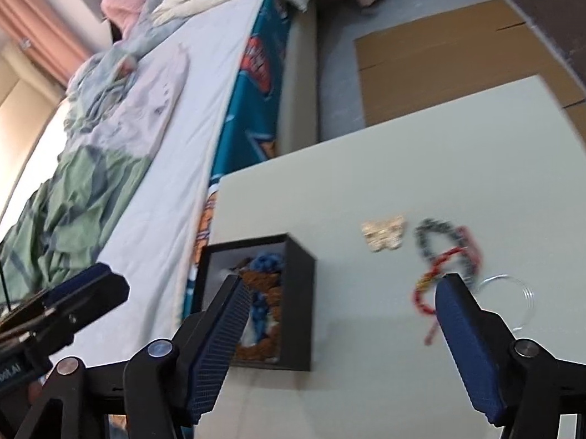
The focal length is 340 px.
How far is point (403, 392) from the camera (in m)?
0.238
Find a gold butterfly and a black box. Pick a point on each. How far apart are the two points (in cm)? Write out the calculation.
Gold butterfly: pixel (385, 233), depth ≈ 32.2 cm
Black box: pixel (219, 258), depth ≈ 33.9 cm
Offset across the image ≈ 17.2 cm
Depth offset = 33.9 - 32.2 = 1.7 cm
Total distance = sqrt(offset across the image^2 + depth offset^2) = sqrt(17.2^2 + 1.7^2) = 17.3 cm
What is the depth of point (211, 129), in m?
0.557
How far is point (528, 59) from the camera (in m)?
0.936
